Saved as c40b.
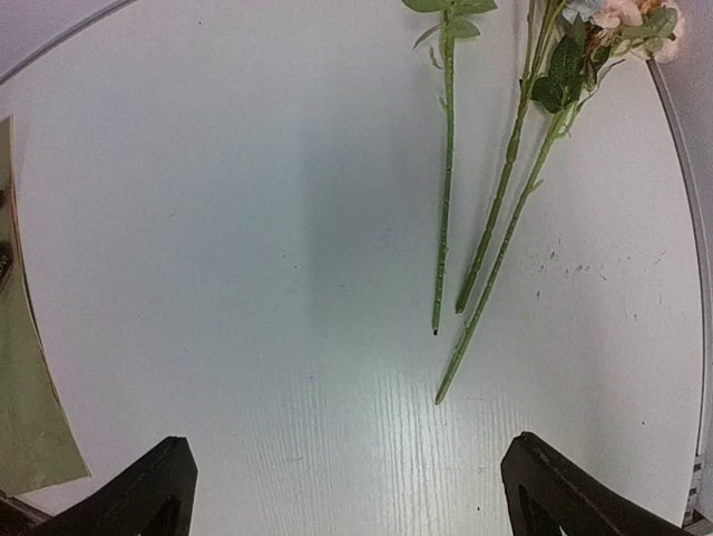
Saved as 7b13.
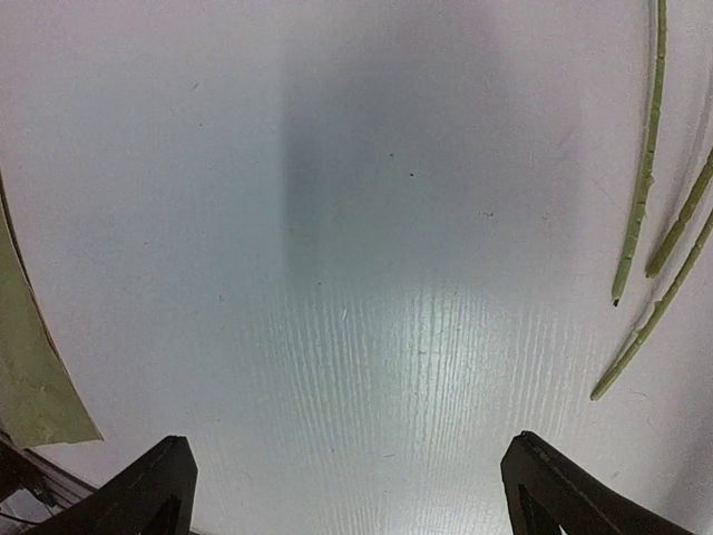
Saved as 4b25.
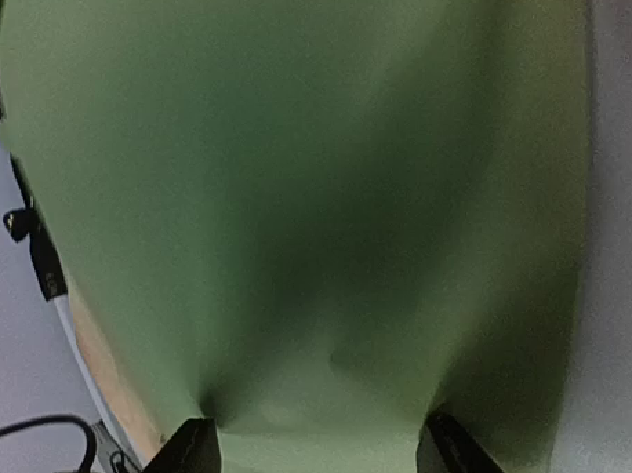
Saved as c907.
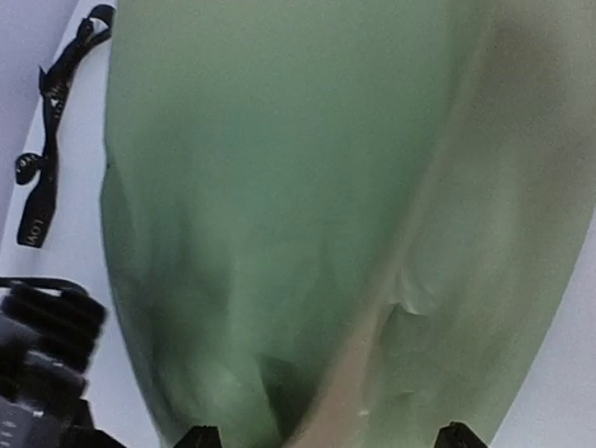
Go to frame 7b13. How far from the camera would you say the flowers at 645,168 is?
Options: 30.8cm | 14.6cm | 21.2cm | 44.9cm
14.6cm
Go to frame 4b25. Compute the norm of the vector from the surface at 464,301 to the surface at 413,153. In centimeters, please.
2.8cm.
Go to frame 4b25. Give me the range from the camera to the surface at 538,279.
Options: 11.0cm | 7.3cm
7.3cm
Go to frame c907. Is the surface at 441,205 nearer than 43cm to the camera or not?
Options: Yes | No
Yes
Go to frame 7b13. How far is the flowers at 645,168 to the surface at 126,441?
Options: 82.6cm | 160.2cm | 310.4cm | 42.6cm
42.6cm
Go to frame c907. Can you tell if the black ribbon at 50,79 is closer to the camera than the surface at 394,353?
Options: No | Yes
No
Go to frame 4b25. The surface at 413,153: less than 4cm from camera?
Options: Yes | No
No
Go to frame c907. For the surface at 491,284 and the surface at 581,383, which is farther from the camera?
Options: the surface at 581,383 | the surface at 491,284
the surface at 491,284
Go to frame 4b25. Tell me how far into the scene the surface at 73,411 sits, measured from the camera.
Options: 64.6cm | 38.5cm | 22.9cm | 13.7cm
64.6cm
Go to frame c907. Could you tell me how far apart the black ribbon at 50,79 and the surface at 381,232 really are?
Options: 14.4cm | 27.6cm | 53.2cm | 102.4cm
53.2cm
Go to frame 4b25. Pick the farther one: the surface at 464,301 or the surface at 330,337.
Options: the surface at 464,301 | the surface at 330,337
the surface at 330,337
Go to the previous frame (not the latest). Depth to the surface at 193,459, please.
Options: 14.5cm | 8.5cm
8.5cm
